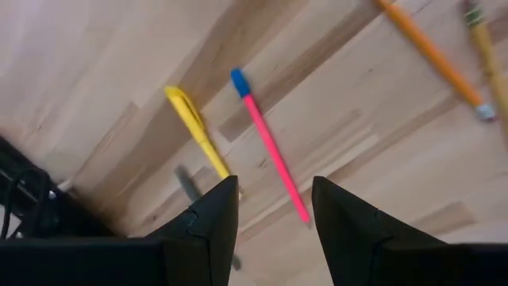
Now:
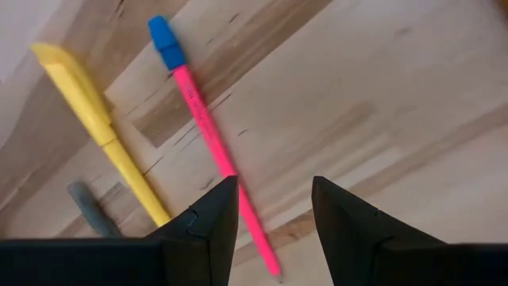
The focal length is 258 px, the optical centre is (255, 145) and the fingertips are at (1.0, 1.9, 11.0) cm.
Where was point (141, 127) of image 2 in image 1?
[222, 130]
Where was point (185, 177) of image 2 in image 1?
[247, 159]
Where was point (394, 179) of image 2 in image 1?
[378, 153]
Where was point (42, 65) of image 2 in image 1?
[168, 98]
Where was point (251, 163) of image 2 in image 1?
[288, 148]
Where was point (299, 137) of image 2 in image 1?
[316, 131]
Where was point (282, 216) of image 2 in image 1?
[309, 182]
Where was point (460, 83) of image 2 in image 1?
[407, 95]
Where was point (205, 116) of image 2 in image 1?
[260, 122]
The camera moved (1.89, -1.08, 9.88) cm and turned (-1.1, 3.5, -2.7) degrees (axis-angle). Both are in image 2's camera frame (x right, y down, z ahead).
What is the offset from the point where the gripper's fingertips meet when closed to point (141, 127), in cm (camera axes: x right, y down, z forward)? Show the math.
In image 1: (222, 130)
Lens distortion: small
Without the rotation = (222, 130) rotated by (1.1, -3.5, 2.7) degrees = (207, 123)
Parallax in x = 207 - 141 = 66 px
Pixels from centre = 207 - 255 = -48 px
Depth = (focal length × move right - pixels from centre × move ahead) / parallax = (258 × 1.89 - (-48) × 9.88) / 66 = (487.62 - (-474.24)) / 66 = 961.86 / 66 = 14.6 cm
Right of the camera = (x - centre x) × depth / focal length = (141 - 255) × 14.6 / 258 = -6.5 cm
Down from the camera = (y - centre y) × depth / focal length = (127 - 145) × 14.6 / 258 = -1.0 cm
Offset = (right, down, depth) - fingertips = (-6.5, -1.0, 14.6) - (1.0, 1.9, 11.0) = (-7.5, -2.9, 3.6) cm
Is that point where the fingertips would close? no
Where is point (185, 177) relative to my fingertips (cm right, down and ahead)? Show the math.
In image 1: (247, 159)
Lens distortion: small
Without the rotation = (247, 159) rotated by (1.1, -3.5, 2.7) degrees = (231, 153)
Parallax in x = 231 - 185 = 46 px
Pixels from centre = 231 - 255 = -24 px
Depth = (focal length × move right - pixels from centre × move ahead) / parallax = (258 × 1.89 - (-24) × 9.88) / 46 = (487.62 - (-237.12)) / 46 = 724.74 / 46 = 15.8 cm
Right of the camera = (x - centre x) × depth / focal length = (185 - 255) × 15.8 / 258 = -4.3 cm
Down from the camera = (y - centre y) × depth / focal length = (177 - 145) × 15.8 / 258 = 2.0 cm
Offset = (right, down, depth) - fingertips = (-4.3, 2.0, 15.8) - (1.0, 1.9, 11.0) = (-5.3, 0.1, 4.8) cm
Is that point where the fingertips would close? no
